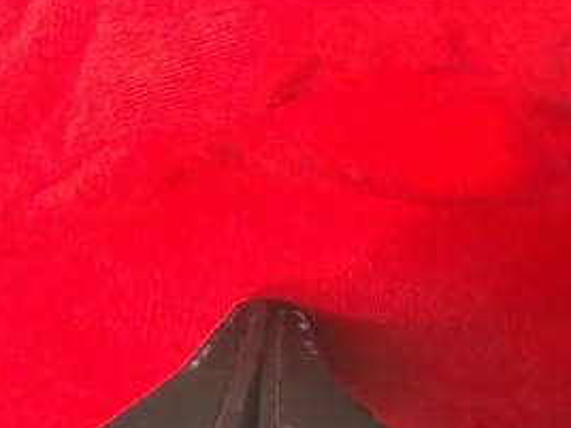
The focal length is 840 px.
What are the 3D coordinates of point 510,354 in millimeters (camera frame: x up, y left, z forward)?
(-22, -35, 129)

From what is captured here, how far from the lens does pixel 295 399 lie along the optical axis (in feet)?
0.323

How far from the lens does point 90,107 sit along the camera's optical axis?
0.139 m

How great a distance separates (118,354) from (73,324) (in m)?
0.011

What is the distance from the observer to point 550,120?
11.5cm

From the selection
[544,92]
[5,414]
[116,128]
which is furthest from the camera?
[5,414]

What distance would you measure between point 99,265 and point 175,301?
0.017m

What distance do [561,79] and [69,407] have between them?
118 millimetres

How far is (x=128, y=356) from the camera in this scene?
0.162 meters

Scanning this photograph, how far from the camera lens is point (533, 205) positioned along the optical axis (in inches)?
4.84

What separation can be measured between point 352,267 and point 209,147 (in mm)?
30

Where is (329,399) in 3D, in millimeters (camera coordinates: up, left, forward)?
(-22, -5, 98)

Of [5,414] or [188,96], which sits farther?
[5,414]

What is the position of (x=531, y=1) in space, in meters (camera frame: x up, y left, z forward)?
(0.028, -0.032, 0.110)

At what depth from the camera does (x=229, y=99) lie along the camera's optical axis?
128 millimetres

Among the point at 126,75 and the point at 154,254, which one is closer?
the point at 126,75

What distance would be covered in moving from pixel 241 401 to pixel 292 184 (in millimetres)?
47

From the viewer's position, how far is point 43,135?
0.152 meters

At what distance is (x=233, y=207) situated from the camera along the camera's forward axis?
14.3cm

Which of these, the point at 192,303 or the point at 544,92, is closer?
the point at 544,92

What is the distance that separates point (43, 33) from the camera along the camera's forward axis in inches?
5.67

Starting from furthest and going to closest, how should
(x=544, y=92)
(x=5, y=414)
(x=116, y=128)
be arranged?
(x=5, y=414) → (x=116, y=128) → (x=544, y=92)

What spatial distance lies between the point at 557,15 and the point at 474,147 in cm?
2.1
